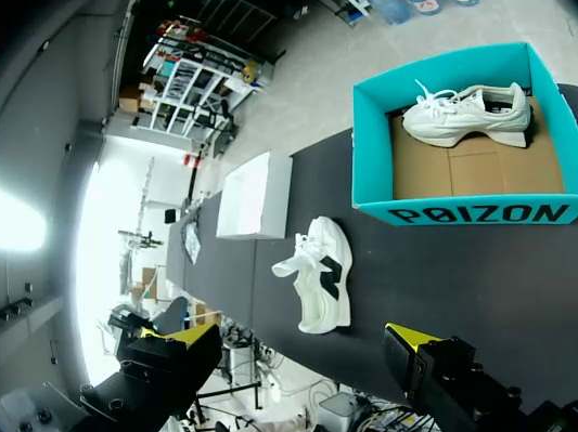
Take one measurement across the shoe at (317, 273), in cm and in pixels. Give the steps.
Real size ≈ 25.1 cm
Opposite edges: (300, 234), (342, 327)
Size in pixels = √((342 − 300)² + (327 − 234)²) = 102 px
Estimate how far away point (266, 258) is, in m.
0.836
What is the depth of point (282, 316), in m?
0.735
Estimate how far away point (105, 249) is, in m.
3.177
